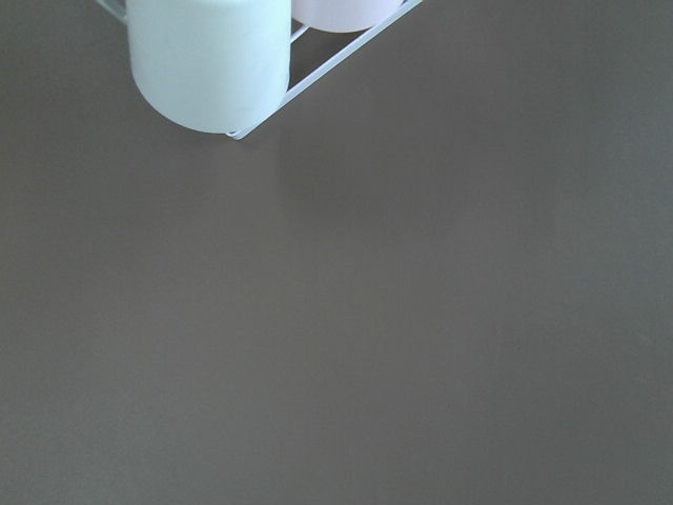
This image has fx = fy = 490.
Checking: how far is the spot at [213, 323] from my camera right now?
around 36.0 centimetres

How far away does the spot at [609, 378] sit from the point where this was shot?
around 35.1 centimetres

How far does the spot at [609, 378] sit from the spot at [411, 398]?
around 14.2 centimetres

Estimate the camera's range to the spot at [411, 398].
around 35.8 centimetres

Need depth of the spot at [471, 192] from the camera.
around 35.1 centimetres

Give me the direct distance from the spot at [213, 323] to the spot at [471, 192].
around 21.0 centimetres

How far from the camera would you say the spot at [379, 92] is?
around 35.3 centimetres

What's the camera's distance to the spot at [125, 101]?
around 35.8 centimetres

